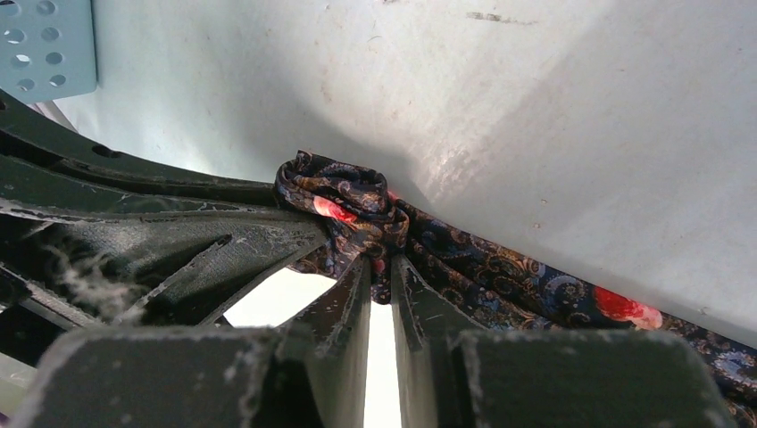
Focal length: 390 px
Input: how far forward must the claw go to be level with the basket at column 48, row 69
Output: Approximately 4.9 inches.
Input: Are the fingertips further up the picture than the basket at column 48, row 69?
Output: No.
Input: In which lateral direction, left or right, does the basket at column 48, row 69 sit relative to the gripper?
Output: From what I can see, left.
